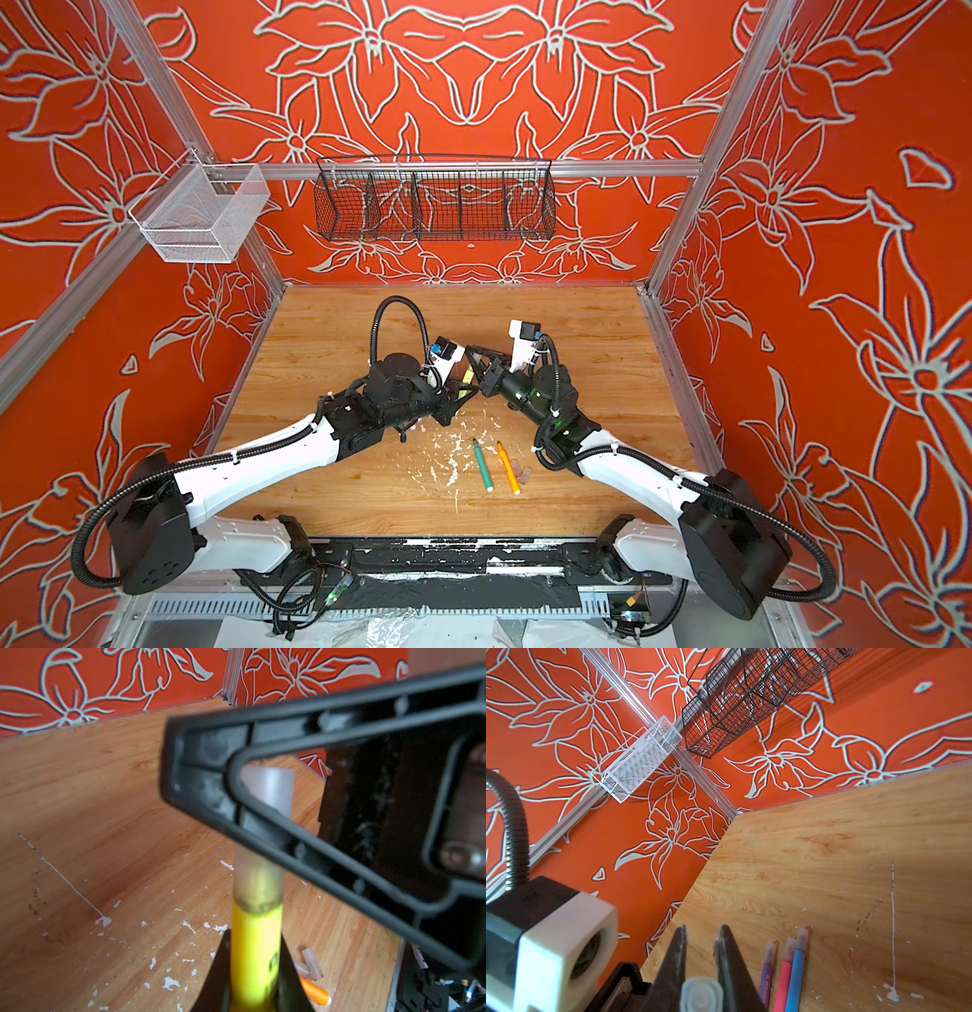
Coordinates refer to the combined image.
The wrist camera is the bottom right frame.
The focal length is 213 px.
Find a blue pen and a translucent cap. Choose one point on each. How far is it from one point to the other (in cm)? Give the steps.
Blue pen: pixel (797, 971), depth ~ 31.2 cm
Translucent cap: pixel (702, 995), depth ~ 6.1 cm
Offset across the image ~ 21.6 cm
Depth offset = 31.2 - 6.1 = 25.1 cm
Straight-line distance = sqrt(offset across the image**2 + depth offset**2) = sqrt(21.6**2 + 25.1**2) = 33.1 cm
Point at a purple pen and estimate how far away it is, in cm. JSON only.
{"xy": [767, 974], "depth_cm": 33.9}
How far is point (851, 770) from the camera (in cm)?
50.5
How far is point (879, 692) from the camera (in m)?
0.381
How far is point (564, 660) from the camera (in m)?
0.681
